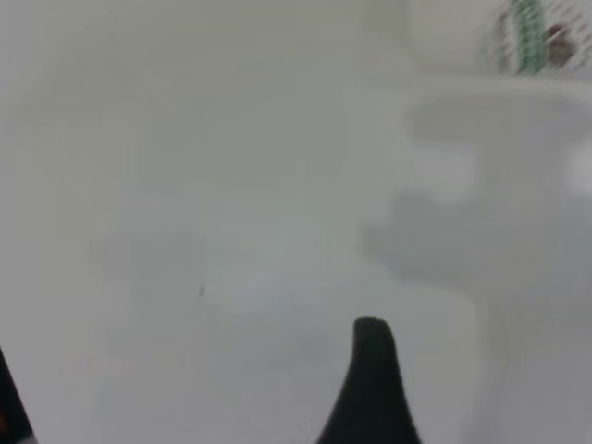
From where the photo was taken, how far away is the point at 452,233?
1.206ft

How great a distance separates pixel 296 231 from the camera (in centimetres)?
40.3

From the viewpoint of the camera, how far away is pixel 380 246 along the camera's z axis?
38.4cm

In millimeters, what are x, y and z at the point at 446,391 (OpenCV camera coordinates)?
(97, 110, 383)

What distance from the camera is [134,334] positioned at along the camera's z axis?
1.513 feet

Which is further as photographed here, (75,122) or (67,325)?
(67,325)

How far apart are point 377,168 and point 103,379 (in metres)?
0.292

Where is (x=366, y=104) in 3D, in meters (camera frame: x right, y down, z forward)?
(0.043, -0.082, 0.375)

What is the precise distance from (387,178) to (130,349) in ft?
0.827

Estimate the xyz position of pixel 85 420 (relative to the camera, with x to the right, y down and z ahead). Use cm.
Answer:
(-18.6, 16.5, 49.1)

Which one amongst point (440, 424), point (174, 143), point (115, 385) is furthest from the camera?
point (115, 385)

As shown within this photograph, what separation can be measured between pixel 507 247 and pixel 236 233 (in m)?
0.188

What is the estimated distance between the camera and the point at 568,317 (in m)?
0.352

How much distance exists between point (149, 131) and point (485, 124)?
241 millimetres

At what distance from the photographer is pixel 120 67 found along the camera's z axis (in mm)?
430

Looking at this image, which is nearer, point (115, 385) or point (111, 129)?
point (111, 129)

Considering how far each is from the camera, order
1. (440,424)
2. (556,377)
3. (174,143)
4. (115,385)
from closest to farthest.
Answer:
(556,377) < (440,424) < (174,143) < (115,385)

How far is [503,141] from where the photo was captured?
35.1 cm

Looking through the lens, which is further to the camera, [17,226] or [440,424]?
[17,226]

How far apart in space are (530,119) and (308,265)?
0.172 metres

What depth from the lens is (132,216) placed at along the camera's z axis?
0.445m

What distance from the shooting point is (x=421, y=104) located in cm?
36.4

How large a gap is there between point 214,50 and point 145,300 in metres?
0.200
